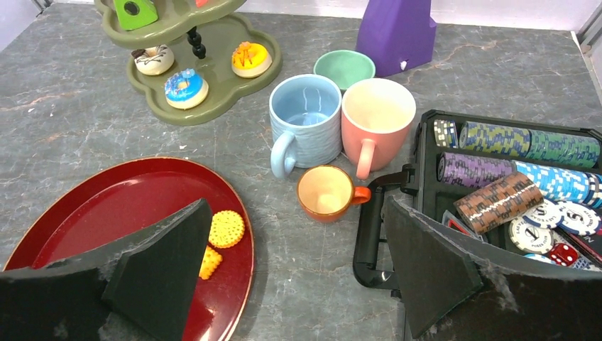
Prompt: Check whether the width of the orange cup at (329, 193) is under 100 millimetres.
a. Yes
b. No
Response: a.

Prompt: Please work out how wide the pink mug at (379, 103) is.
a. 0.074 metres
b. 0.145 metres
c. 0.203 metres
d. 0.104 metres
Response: a.

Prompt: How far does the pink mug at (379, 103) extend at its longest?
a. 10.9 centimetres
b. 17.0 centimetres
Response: a.

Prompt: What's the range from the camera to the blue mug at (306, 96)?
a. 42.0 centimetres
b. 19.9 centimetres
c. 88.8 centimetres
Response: a.

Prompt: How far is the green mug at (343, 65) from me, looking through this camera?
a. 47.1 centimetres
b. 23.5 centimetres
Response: a.

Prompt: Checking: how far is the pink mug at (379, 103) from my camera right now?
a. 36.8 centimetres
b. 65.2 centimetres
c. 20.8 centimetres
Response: a.

